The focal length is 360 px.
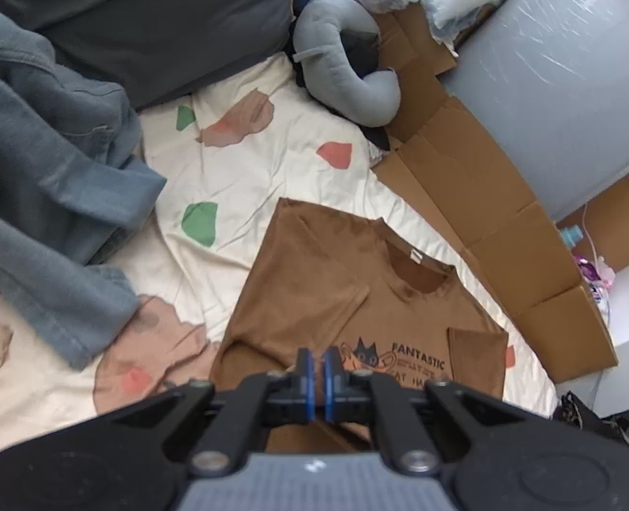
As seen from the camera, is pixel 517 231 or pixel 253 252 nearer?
pixel 253 252

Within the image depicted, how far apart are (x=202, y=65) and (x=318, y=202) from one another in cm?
29.2

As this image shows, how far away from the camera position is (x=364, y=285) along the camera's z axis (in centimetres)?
53.8

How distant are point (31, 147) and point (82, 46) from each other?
0.600 ft

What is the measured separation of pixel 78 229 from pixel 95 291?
0.249 feet

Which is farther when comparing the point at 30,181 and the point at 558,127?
the point at 558,127

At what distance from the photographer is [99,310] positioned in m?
0.310

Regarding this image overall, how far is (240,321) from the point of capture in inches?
16.48

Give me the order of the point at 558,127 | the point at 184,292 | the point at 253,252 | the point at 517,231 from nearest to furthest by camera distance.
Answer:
1. the point at 184,292
2. the point at 253,252
3. the point at 558,127
4. the point at 517,231

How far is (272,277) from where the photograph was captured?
1.528 feet

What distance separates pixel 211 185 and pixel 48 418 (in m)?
0.364

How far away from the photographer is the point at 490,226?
0.731 meters

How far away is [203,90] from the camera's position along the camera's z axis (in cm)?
52.9

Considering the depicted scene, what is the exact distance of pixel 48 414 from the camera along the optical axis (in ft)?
0.835

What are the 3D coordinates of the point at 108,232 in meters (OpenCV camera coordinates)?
(-0.225, -0.027, 0.340)

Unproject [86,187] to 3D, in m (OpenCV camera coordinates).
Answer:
(-0.239, -0.074, 0.311)

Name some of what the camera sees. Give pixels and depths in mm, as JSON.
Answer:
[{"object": "grey neck pillow", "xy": [347, 66], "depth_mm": 546}, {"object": "brown T-shirt", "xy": [342, 281], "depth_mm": 522}, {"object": "patterned bedsheet", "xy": [242, 161], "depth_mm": 526}, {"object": "dark grey pillow", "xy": [127, 8], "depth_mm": 314}]

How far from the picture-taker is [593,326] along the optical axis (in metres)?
0.619
